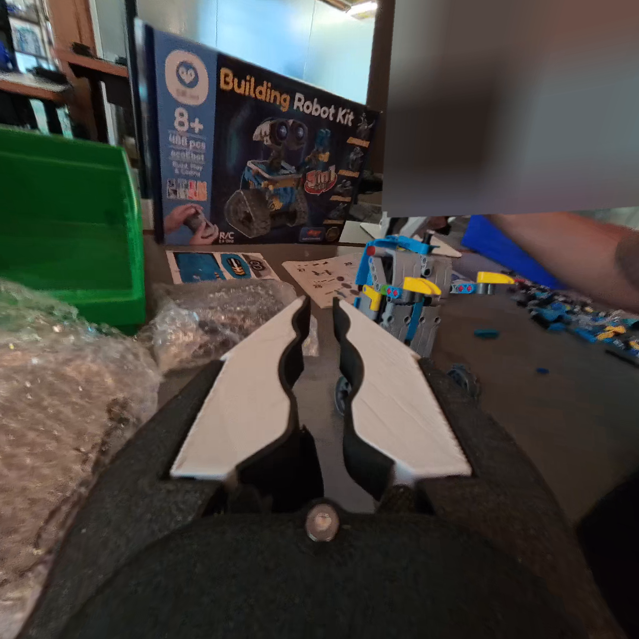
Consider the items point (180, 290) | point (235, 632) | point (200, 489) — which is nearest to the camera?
point (235, 632)

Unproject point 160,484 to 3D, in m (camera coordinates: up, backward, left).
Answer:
(-0.034, -0.061, 0.032)

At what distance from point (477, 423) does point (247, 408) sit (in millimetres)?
58

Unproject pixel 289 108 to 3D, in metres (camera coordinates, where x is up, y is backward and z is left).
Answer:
(0.272, -0.398, 0.038)

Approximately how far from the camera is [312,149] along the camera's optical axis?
1.480ft

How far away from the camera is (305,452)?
0.665ft

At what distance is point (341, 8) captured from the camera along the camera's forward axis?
332.4 centimetres

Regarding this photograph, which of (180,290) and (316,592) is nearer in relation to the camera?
(316,592)

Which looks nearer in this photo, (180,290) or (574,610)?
(574,610)

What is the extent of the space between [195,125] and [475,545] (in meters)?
0.436

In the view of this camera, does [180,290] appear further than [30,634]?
Yes

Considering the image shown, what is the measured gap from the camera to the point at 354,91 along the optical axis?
11.758 ft

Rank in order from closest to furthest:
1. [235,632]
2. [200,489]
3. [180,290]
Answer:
[235,632]
[200,489]
[180,290]

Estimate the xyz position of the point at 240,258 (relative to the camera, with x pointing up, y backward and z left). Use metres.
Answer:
(0.087, -0.441, 0.114)

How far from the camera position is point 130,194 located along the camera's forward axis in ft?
1.011

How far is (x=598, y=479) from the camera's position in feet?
0.781

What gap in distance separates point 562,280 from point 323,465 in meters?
0.453

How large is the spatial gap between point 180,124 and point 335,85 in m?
4.072

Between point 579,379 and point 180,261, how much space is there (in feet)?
1.731

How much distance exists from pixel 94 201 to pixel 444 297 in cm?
45.2

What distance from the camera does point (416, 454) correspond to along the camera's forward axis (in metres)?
0.066

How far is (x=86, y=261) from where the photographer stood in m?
0.343

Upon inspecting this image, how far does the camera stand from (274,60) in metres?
3.278
